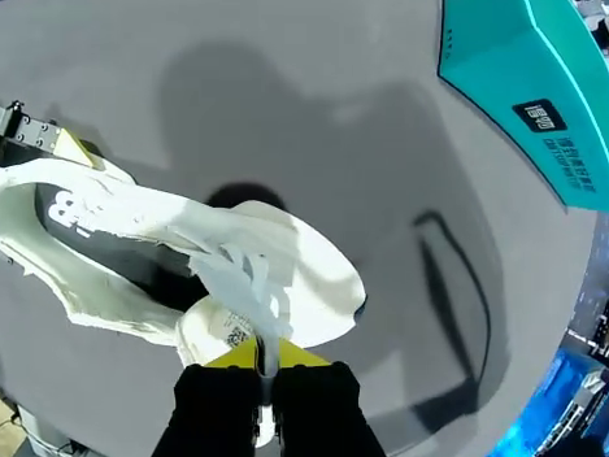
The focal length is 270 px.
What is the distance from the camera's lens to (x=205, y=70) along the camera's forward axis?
0.638 ft

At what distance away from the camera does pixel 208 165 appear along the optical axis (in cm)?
20.5

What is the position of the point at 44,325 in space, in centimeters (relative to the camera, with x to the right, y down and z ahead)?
(-27.5, 10.4, 18.1)

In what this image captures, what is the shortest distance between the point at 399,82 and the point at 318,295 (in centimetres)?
21.1

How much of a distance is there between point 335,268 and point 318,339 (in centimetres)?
5.5

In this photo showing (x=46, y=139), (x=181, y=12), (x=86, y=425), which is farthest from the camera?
(x=86, y=425)

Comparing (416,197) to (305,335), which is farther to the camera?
(416,197)

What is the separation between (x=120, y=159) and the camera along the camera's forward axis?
188 millimetres

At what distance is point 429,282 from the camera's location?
0.857 feet

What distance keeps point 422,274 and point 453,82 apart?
0.682ft

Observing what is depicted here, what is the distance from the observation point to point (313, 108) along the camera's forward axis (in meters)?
0.217

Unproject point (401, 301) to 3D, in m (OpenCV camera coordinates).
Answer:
(0.099, 0.072, 0.256)

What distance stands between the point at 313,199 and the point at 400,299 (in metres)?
0.132

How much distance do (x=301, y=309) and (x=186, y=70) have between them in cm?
21.4

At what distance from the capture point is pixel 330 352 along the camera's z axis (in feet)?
0.811

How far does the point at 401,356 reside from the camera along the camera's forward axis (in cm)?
26.7

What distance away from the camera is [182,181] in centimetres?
20.2

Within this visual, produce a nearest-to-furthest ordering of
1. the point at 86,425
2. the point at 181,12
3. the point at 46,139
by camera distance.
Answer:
the point at 46,139 → the point at 181,12 → the point at 86,425

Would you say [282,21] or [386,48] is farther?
[386,48]

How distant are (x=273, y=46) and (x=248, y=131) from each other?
8.6cm

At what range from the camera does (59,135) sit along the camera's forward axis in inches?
5.02

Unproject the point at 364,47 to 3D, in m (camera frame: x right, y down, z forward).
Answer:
(0.063, -0.173, 0.220)

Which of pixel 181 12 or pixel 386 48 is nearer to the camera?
pixel 181 12
